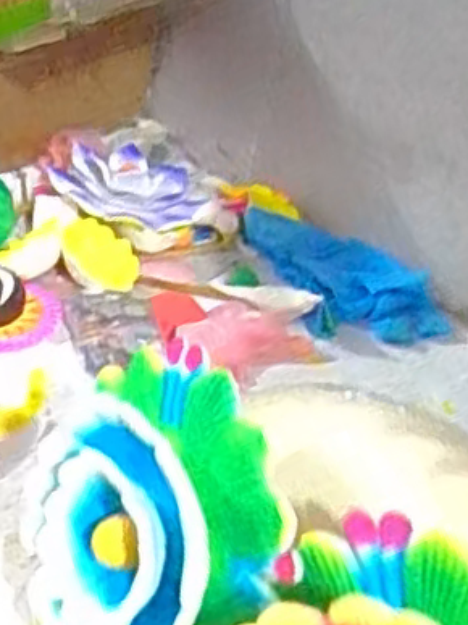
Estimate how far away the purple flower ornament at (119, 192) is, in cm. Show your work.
Endpoints: (45, 168), (211, 206)
Real size ~ 11.9 cm
Apparent size = sqrt((211 - 45)**2 + (206 - 168)**2) = 170 px
Focal length ~ 970 px
Distance from the camera = focal length * real size / apparent size = 970 * 11.9 / 170 = 67.9 cm
